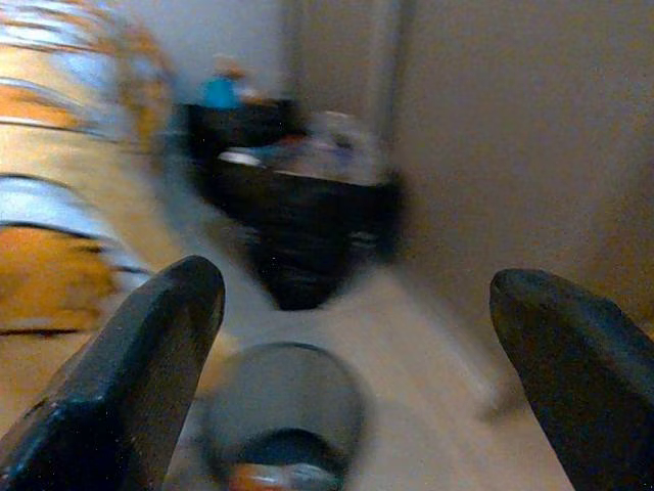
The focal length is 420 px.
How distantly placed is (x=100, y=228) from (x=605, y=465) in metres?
0.475

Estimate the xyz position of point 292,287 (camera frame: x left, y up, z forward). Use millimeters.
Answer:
(84, -109, 1023)

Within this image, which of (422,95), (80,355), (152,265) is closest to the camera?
(80,355)

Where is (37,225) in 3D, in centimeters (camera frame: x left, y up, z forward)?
(26.6, 1.7, 38.1)

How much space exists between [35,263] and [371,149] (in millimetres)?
759

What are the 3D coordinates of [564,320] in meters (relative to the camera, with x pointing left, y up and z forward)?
(-0.042, -0.014, 0.074)

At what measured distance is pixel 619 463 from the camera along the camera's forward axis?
0.064 meters

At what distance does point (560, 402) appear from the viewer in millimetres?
76

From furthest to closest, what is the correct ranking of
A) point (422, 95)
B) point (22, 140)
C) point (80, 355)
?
point (422, 95) → point (22, 140) → point (80, 355)

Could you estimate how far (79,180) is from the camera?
1.435ft

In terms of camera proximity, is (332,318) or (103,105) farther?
(332,318)

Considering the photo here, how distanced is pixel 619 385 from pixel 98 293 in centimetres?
48.2

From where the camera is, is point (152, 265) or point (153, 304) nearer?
point (153, 304)

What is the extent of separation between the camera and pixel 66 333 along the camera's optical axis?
43.9cm

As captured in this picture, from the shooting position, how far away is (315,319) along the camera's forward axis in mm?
1029

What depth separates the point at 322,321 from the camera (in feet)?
3.357

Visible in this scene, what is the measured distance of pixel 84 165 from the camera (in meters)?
0.466

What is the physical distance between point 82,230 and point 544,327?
44.8 centimetres

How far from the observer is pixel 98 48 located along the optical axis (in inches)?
32.00

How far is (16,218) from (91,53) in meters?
0.537

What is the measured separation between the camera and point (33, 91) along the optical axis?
0.494 m

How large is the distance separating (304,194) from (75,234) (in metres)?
0.575
